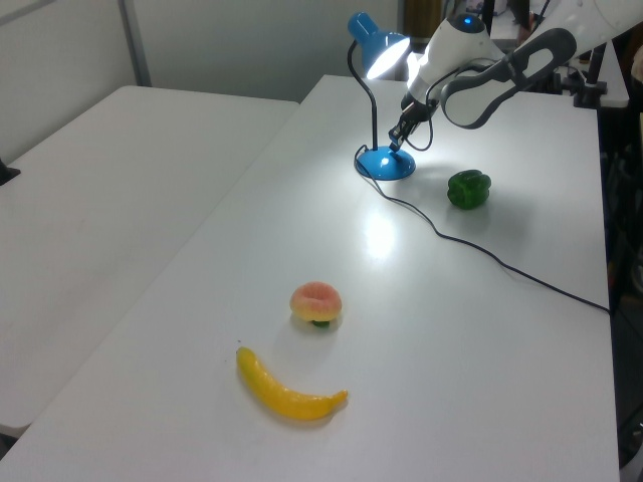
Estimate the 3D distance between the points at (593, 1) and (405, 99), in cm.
42.0
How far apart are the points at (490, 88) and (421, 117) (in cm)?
23.7
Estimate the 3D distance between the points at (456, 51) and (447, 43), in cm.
2.2
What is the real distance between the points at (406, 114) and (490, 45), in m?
0.227
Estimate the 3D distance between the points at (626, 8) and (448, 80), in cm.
34.4
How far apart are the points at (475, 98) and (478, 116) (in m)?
0.036
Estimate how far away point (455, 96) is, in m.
1.091
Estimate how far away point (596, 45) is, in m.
0.985
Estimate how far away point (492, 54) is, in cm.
112.8
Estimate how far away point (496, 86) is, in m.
1.050
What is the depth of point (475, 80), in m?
1.067
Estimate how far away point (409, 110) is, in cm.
127.5
